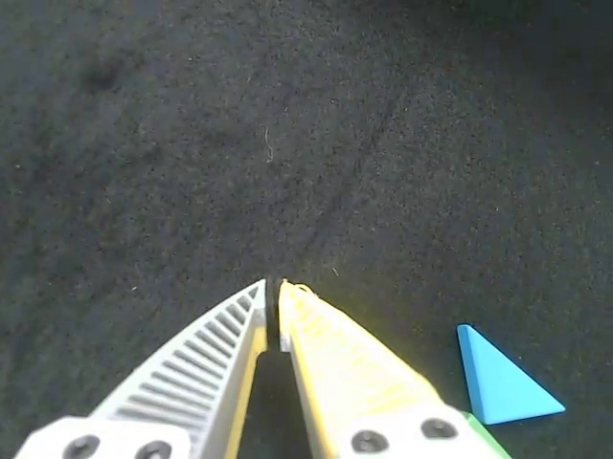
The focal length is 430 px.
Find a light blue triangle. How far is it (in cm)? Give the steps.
Location: (499, 383)
Edges: (473, 412), (515, 363)
Span in pixels = √((515 − 473)² + (412 − 363)²) = 65 px
Physical span ≈ 2.3 cm
Depth = focal length × physical span ÷ span in pixels = 430 × 2.3 ÷ 65 = 15.2 cm
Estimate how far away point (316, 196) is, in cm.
16.6
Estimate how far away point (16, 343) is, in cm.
13.3
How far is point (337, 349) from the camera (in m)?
0.101
